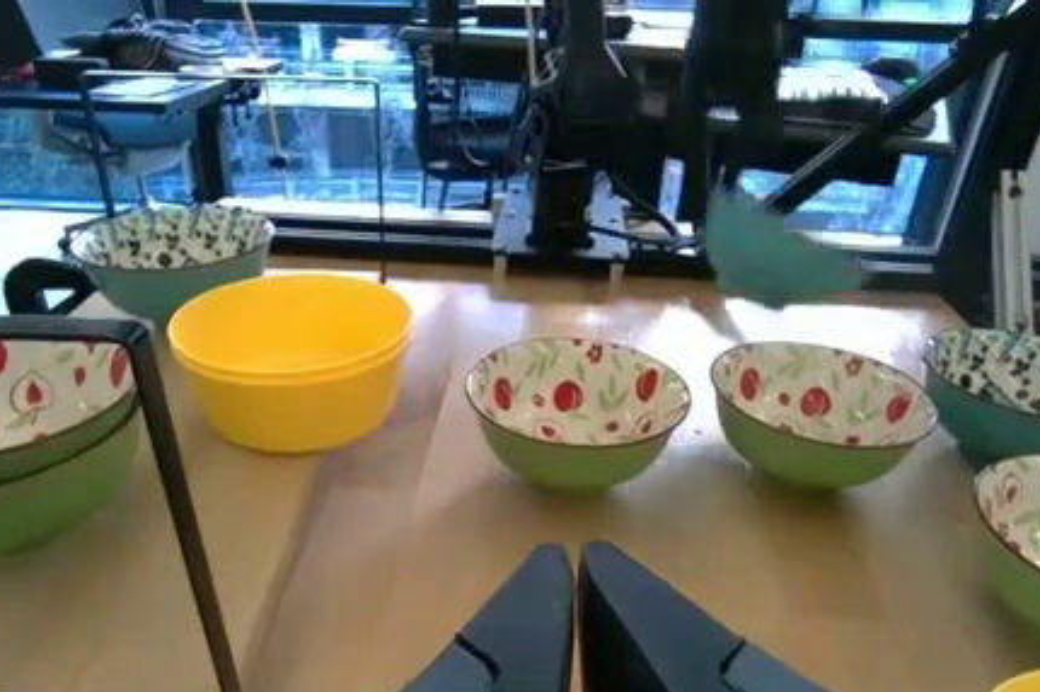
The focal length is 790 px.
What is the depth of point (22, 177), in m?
3.095
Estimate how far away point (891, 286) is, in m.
0.716
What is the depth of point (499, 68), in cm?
115.7
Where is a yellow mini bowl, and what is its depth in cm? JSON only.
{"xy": [289, 342], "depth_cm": 43.7}
